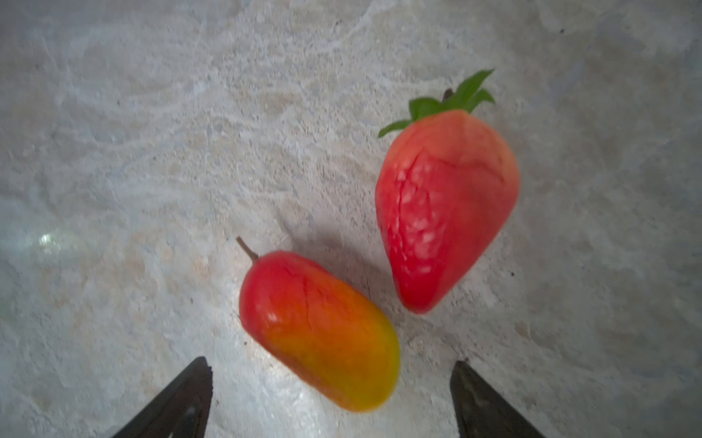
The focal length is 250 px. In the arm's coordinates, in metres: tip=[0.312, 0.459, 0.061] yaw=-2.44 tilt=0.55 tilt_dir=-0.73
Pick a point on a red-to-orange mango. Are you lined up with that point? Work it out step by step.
Red-to-orange mango: pixel (319, 329)
Going straight down, the gripper lands at: (341, 357)
Offset right in the image: about -0.009 m
Offset up in the image: about 0.011 m
Image right, in the arm's axes = (cos(yaw), sin(yaw)) = (cos(-2.44), sin(-2.44)) = (-0.764, -0.645)
Image up, in the arm's axes = (-sin(yaw), cos(yaw)) = (0.645, -0.764)
Move = offset right * image right + offset up * image up = -0.009 * (-0.764, -0.645) + 0.011 * (0.645, -0.764) = (0.014, -0.003) m
New position = tip + move = (0.312, 0.459) + (0.014, -0.003) = (0.326, 0.456) m
Length of the move = sqrt(0.014^2 + (-0.003)^2) = 0.014 m
Lined up (within 0.02 m)? 0.014 < 0.02, so yes
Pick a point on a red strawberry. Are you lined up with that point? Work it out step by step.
Red strawberry: pixel (445, 205)
Going straight down, the gripper lands at: (341, 357)
Offset right in the image: about 0.037 m
Offset up in the image: about 0.056 m
Image right, in the arm's axes = (cos(yaw), sin(yaw)) = (cos(-2.44), sin(-2.44)) = (-0.764, -0.645)
Image up, in the arm's axes = (-sin(yaw), cos(yaw)) = (0.645, -0.764)
Move = offset right * image right + offset up * image up = 0.037 * (-0.764, -0.645) + 0.056 * (0.645, -0.764) = (0.008, -0.067) m
New position = tip + move = (0.312, 0.459) + (0.008, -0.067) = (0.320, 0.392) m
Length of the move = sqrt(0.008^2 + (-0.067)^2) = 0.067 m
Lined up (within 0.02 m)? 0.067 >= 0.02, so no
